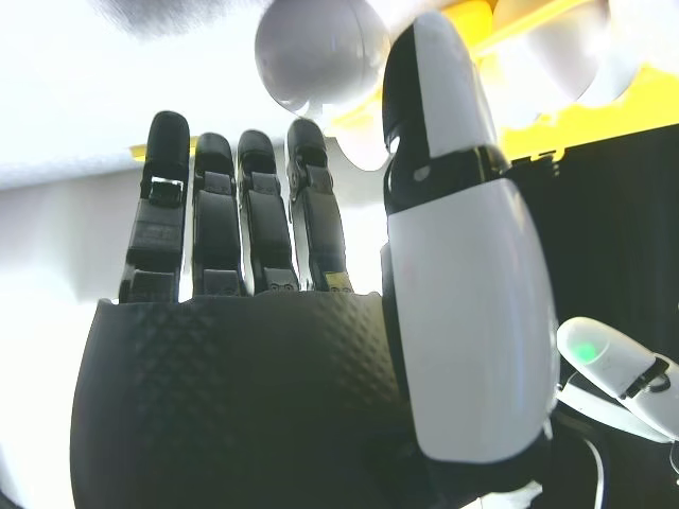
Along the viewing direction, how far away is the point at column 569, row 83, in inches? 5.1
